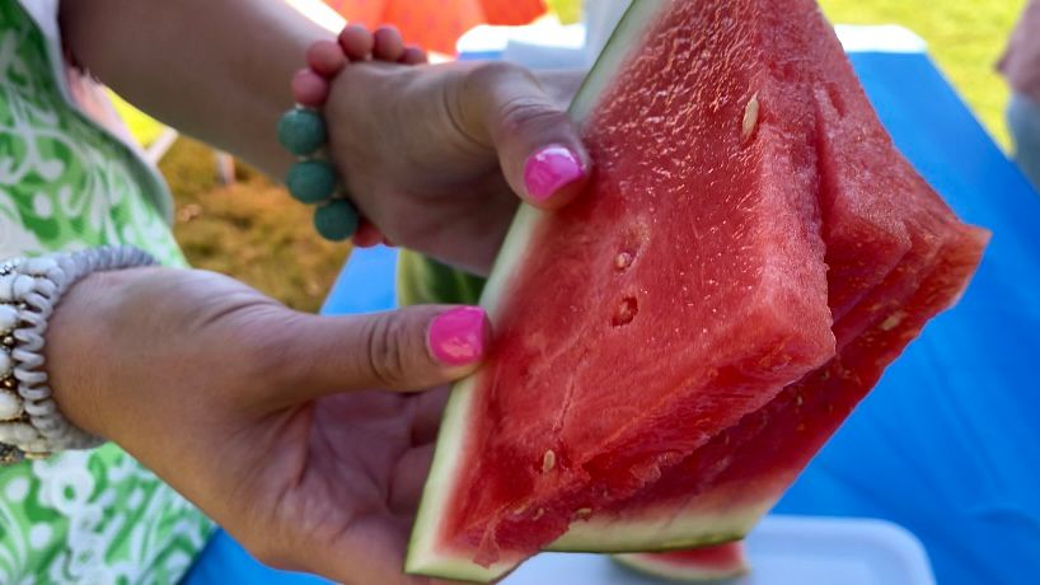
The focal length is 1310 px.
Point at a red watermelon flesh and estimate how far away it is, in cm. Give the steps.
Pixel: (796, 415)
Edge pixels: (571, 537), (983, 243)
Apparent size = √((983 - 571)² + (537 - 243)²) = 506 px
Physical size ≈ 15.1 cm
Distance = focal length × physical size / apparent size = 1310 × 15.1 / 506 = 39.1 cm
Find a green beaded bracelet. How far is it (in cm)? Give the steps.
Pixel: (315, 143)
Edge pixels: (308, 51), (328, 239)
Apparent size = √((328 - 308)² + (239 - 51)²) = 189 px
Physical size ≈ 7.3 cm
Distance = focal length × physical size / apparent size = 1310 × 7.3 / 189 = 50.6 cm
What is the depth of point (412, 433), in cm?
45.9
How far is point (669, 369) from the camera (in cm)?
32.6
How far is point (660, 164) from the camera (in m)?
0.368
